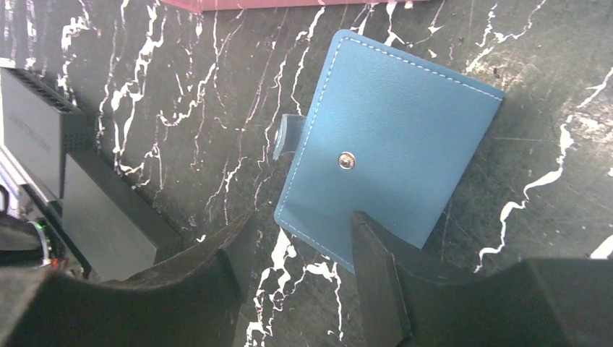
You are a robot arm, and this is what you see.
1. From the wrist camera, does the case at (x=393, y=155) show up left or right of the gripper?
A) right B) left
A
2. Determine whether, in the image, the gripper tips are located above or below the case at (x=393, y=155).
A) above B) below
B
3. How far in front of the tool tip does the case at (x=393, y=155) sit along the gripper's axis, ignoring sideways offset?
1.3 centimetres
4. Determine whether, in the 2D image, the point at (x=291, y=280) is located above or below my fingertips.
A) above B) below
B
